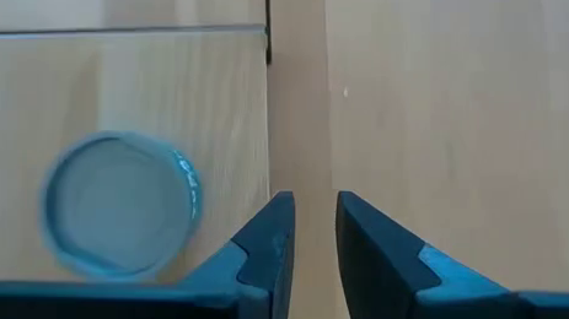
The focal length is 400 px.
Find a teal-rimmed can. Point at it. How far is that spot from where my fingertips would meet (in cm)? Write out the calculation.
Where the fingertips would meet: pixel (313, 208), depth ≈ 11.0 cm
Teal-rimmed can: pixel (119, 205), depth ≈ 18.0 cm
Ahead = object depth − fingertip depth = 18.0 − 11.0 = 7.0 cm
Right of the fingertips ≈ -8.1 cm
Down from the fingertips ≈ 1.1 cm
Distance = √(ahead² + right² + down²) = √(7.0² + (-8.1)² + 1.1²) = 10.8 cm
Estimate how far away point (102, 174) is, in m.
0.182
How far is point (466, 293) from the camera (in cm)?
5.6
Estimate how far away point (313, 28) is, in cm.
25.2
